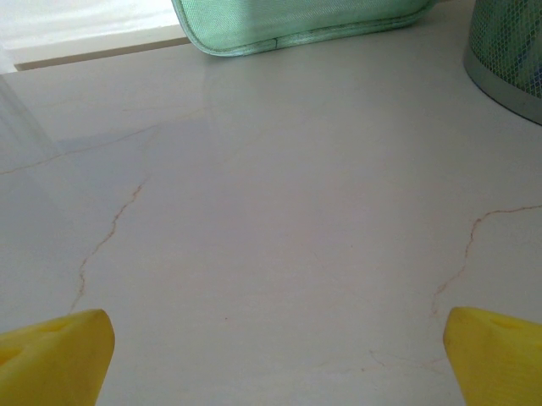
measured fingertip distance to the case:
12.0 inches
